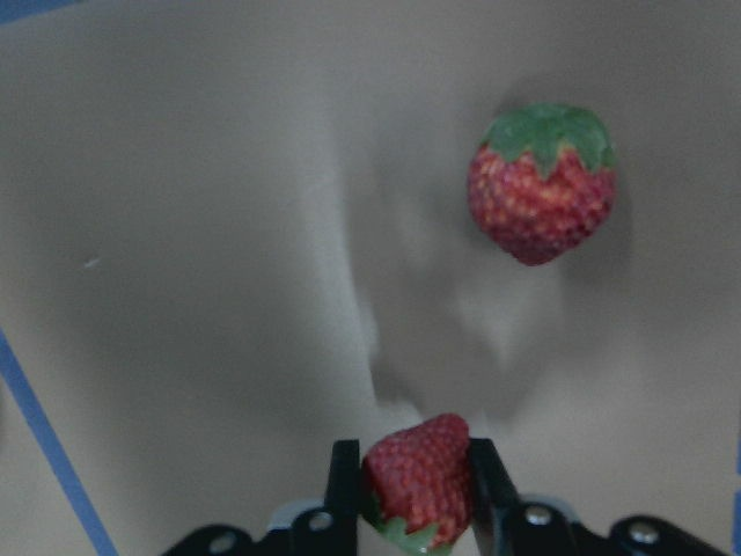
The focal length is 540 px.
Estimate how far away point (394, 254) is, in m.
0.15
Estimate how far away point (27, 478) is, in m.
0.21
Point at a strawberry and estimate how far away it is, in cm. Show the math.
Position in the image: (541, 174)
Opposite edges: (541, 104), (541, 263)
Size in the image = 263 − 104 = 159 px
Actual size ≈ 3.4 cm
Depth = focal length × actual size / size in the image = 540 × 3.4 / 159 = 11.5 cm
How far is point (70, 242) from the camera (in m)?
0.16
